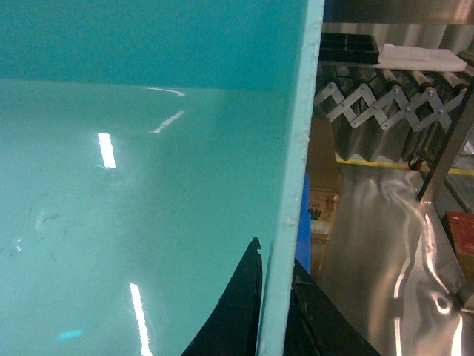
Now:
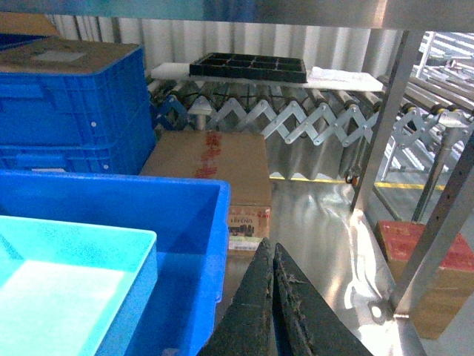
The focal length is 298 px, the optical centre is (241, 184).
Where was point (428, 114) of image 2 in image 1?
out of view
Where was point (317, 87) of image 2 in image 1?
[389, 67]
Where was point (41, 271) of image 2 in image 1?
hidden
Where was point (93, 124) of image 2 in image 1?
hidden
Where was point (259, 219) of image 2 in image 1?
[326, 205]
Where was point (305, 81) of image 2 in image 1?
[377, 62]
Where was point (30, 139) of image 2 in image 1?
hidden
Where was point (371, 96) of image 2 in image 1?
[451, 77]
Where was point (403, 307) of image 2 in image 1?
[472, 302]
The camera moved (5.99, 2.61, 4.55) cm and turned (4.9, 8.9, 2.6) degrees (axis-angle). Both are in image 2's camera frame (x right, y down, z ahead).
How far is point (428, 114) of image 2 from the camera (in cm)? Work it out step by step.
In image 1: out of view, so can't triangulate
Estimated depth ~ 110.9 cm
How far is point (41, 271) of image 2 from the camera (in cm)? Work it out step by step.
In image 1: hidden, so can't triangulate
Estimated depth ~ 53.9 cm
